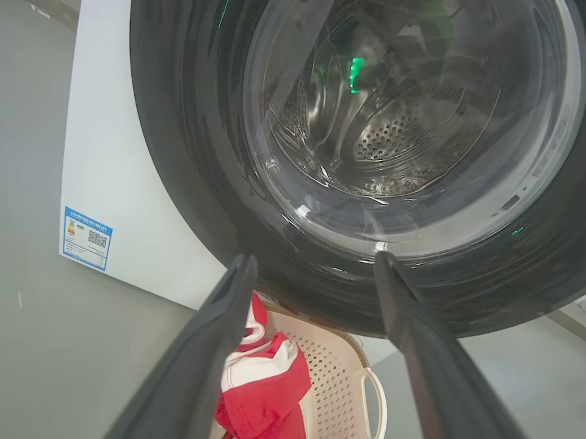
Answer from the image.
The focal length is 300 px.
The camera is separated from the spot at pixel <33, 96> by 0.704 meters.
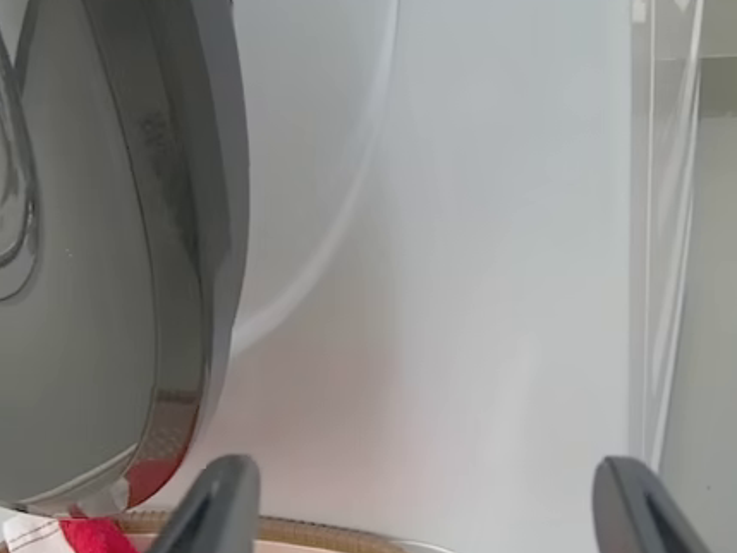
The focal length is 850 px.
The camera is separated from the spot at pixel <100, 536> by 0.446 meters.
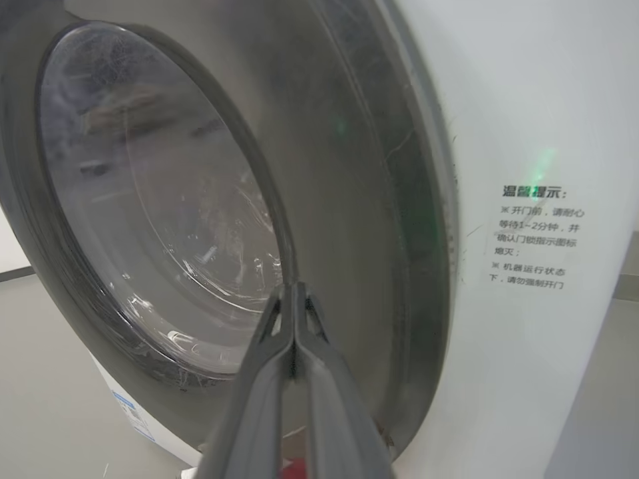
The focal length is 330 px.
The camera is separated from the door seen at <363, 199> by 0.132 meters.
